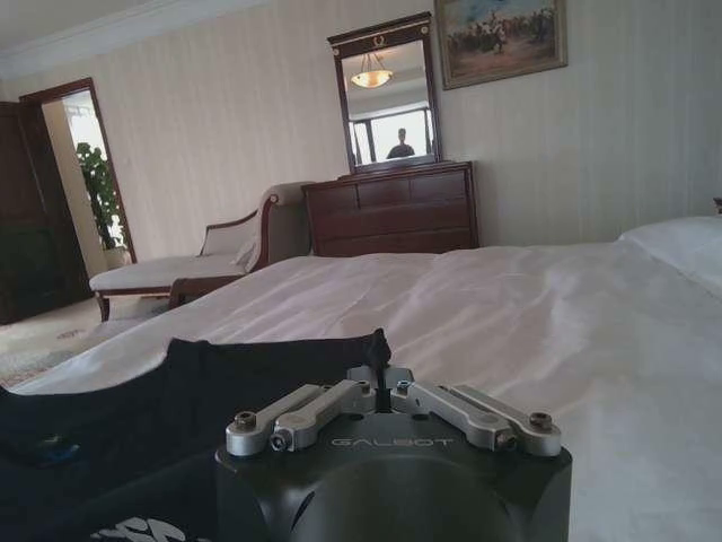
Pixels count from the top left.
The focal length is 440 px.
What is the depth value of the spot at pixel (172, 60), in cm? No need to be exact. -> Looks like 368 centimeters.
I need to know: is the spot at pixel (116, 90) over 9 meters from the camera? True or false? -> False
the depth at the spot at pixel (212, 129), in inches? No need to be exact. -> The depth is 147 inches.
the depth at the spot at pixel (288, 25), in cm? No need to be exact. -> It's about 332 centimeters away.
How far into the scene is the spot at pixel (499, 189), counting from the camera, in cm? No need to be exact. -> Maybe 316 centimeters.
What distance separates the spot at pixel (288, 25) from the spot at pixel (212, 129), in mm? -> I get 1042 millimeters.
